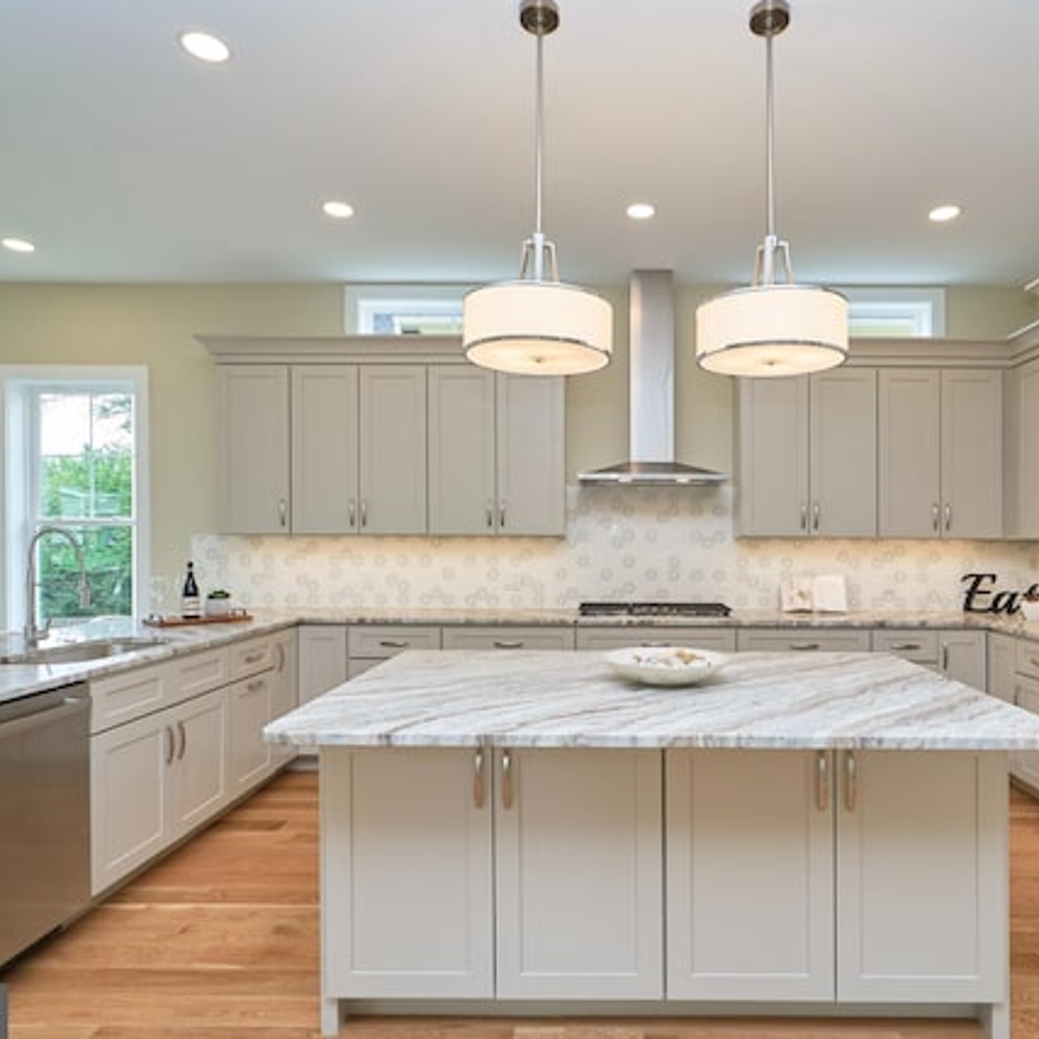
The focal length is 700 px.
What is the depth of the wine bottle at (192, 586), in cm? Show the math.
Opposite edges: (188, 560), (193, 619)
Actual size ≈ 31.5 cm
Apparent size = sqrt((193 - 188)^2 + (619 - 560)^2) = 59 px
Distance = focal length * actual size / apparent size = 700 * 31.5 / 59 = 373.7 cm
